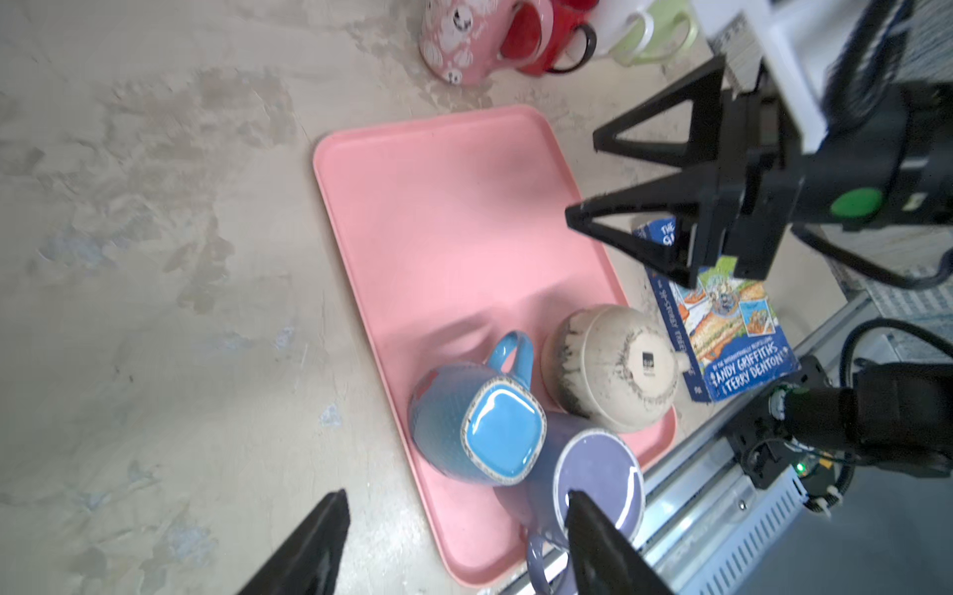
### How far left/right must the TCP travel to sit in line with the pink tray near (448, 195)?
Left 0.2 inches.

### What advance is still needed to bring the fingertips level with the pink tray near (448, 195)?
A) 11.1 inches
B) 7.8 inches
A) 11.1 inches

### fingertips to the pink glazed ceramic mug near (464, 31) under 30 inches?
A) No
B) Yes
B) Yes

